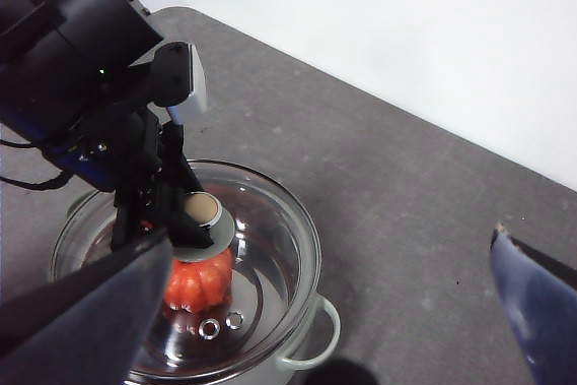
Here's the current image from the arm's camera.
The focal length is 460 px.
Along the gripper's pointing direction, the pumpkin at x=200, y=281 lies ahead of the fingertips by 0.26 m.
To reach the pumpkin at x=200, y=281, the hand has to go left.
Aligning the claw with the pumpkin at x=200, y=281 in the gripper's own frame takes 0.13 m left and 0.21 m down.
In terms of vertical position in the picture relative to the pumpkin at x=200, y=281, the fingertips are further up.
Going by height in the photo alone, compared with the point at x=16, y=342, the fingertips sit higher.
